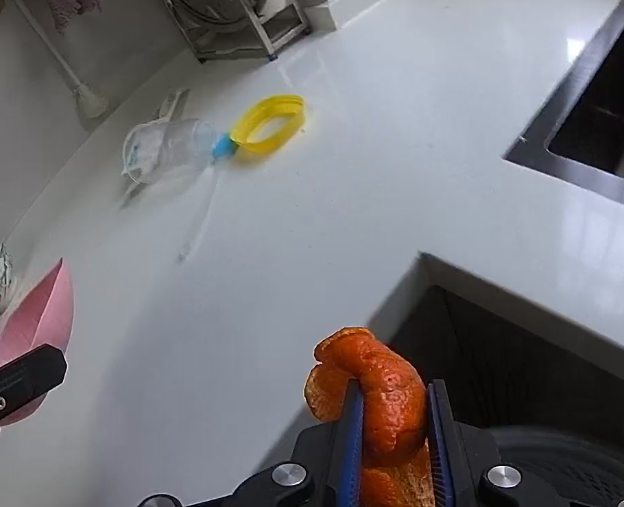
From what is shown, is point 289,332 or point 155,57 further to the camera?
point 155,57

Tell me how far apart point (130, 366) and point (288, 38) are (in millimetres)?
460

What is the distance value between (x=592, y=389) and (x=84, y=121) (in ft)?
2.46

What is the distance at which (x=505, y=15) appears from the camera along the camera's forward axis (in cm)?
40.3

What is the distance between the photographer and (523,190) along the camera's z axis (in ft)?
0.81

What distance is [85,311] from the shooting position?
381 mm

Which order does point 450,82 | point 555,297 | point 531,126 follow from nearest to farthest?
1. point 555,297
2. point 531,126
3. point 450,82

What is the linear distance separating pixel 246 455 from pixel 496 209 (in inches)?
8.41

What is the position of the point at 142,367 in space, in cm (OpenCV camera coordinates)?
(-13.3, 8.2, 29.8)

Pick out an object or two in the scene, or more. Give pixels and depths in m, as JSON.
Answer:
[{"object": "orange peel", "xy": [389, 435], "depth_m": 0.094}]

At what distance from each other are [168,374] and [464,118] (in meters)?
0.30

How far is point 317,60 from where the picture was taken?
483 mm

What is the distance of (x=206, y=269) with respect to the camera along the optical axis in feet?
1.07

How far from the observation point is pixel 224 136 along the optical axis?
43.4 cm

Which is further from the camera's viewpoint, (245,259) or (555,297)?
(245,259)

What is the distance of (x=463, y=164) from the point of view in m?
0.28

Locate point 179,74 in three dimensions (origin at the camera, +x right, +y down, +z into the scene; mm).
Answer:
(-241, -311, 665)

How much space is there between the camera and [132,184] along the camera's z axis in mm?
490
